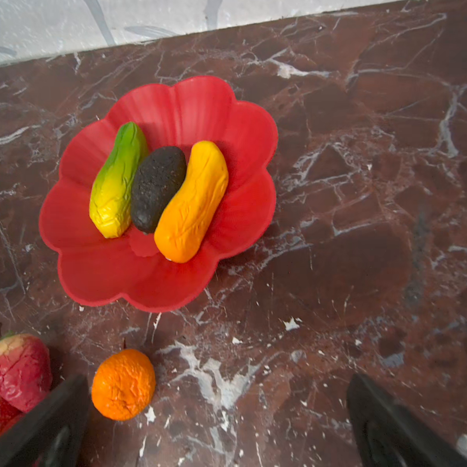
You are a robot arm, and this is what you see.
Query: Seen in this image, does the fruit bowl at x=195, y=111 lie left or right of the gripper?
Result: left
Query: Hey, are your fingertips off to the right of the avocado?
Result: Yes
